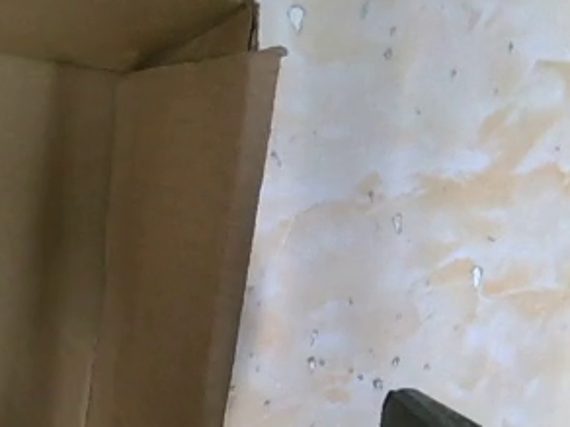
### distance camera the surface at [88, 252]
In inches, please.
6.5 inches

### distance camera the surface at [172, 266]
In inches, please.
5.1 inches

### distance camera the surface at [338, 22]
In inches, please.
7.4 inches

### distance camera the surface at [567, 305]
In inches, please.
9.0 inches

